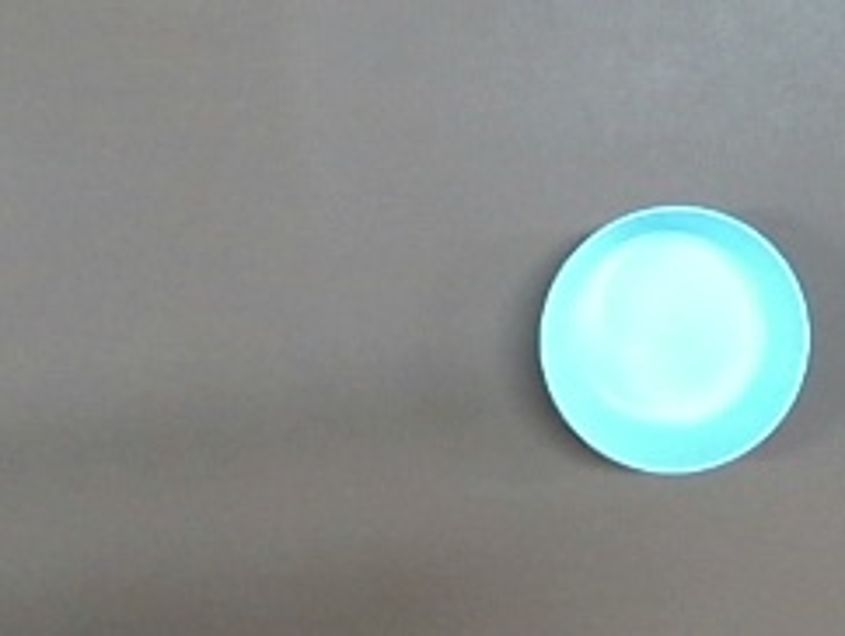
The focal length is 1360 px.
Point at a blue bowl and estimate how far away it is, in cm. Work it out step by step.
Location: (672, 340)
Edges: (539, 340), (808, 340)
Apparent size = 808 - 539 = 269 px
Actual size ≈ 12.2 cm
Distance from the camera = focal length · actual size / apparent size = 1360 · 12.2 / 269 = 61.7 cm
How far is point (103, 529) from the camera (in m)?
0.667
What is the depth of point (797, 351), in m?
0.614
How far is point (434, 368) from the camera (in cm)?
64.9
